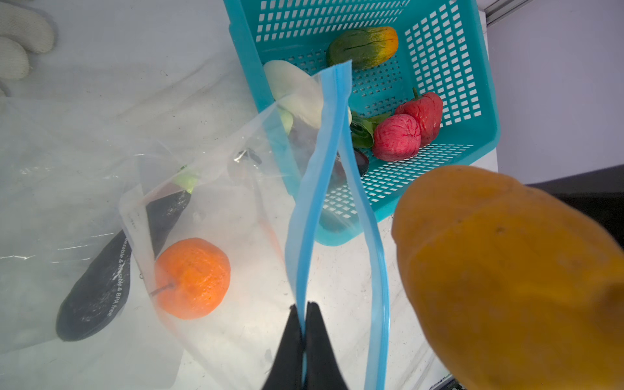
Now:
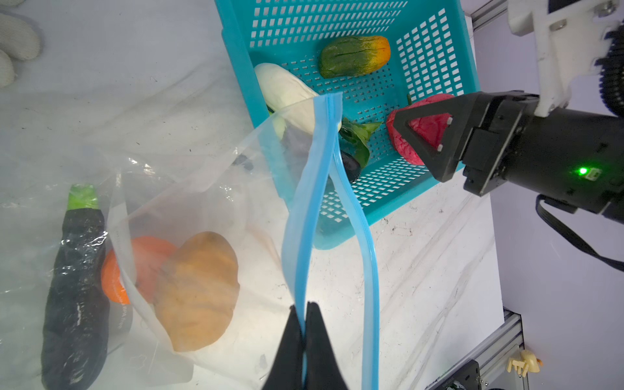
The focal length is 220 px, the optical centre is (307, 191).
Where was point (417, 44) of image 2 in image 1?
[427, 35]
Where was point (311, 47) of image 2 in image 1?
[318, 40]
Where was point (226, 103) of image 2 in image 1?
[233, 97]
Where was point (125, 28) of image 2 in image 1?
[135, 23]
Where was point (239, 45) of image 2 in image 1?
[246, 39]
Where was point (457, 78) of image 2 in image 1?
[469, 70]
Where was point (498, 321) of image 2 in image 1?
hidden
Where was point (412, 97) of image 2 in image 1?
[421, 90]
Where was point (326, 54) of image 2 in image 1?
[335, 48]
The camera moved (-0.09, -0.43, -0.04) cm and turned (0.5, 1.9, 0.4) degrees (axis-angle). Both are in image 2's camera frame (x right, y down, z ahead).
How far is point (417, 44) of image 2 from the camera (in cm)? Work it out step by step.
In image 1: (427, 35)
Lens distortion: small, but non-square pixels can throw off triangulation
Estimated depth ≈ 36.5 cm
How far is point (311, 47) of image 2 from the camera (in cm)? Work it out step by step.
In image 1: (318, 40)
Lens distortion: small, but non-square pixels can throw off triangulation
Estimated depth ≈ 32.3 cm
